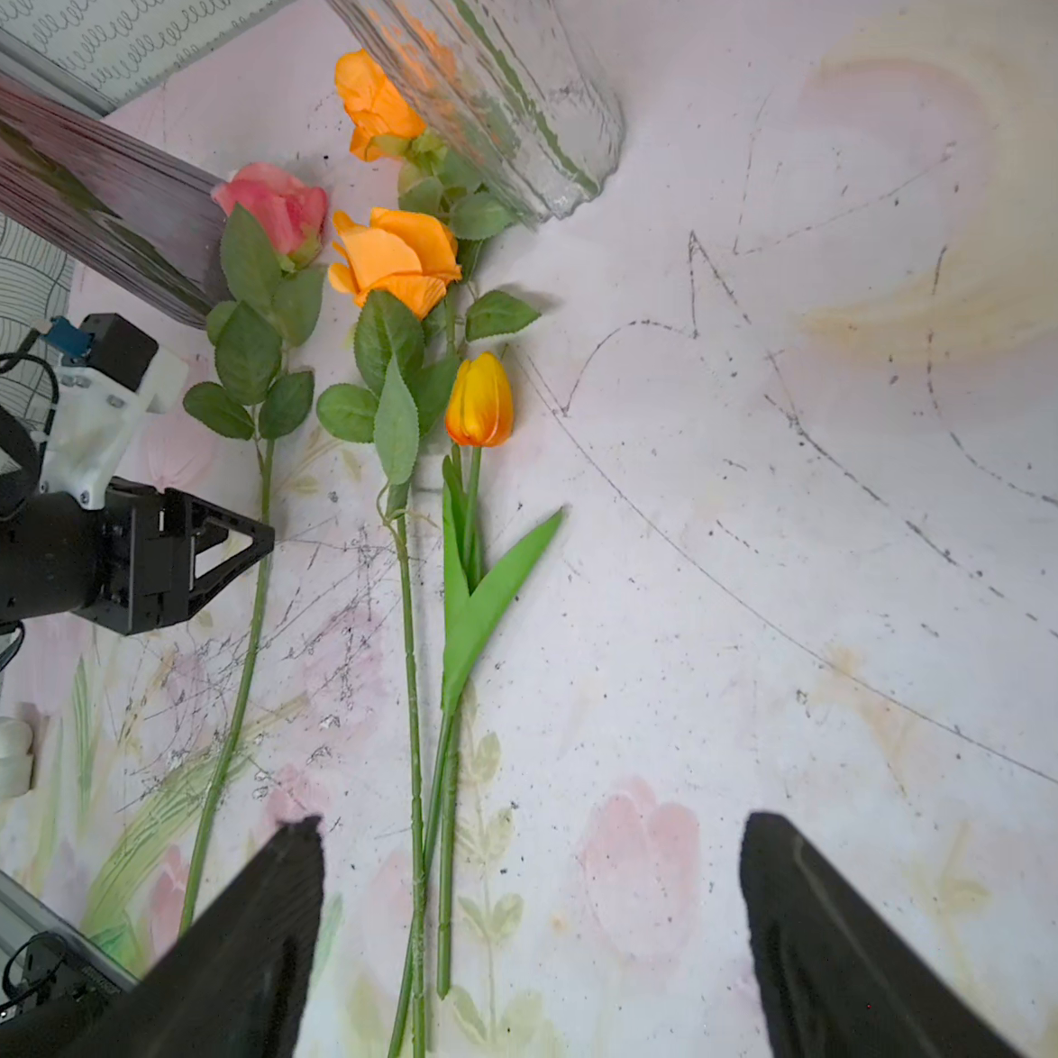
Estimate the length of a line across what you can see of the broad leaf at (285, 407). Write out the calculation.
Real size ≈ 4.7 cm
Endpoints: (272, 438), (302, 370)
Apparent size = √((302 − 272)² + (438 − 370)²) = 74 px
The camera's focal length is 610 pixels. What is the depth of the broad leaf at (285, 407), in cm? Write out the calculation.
Distance = focal length × real size / apparent size = 610 × 4.7 / 74 = 38.7 cm
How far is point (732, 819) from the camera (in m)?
0.245
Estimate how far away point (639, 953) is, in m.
0.256
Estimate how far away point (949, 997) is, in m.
0.064
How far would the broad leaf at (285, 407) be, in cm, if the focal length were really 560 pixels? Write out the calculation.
Distance = focal length × real size / apparent size = 560 × 4.7 / 74 = 35.6 cm
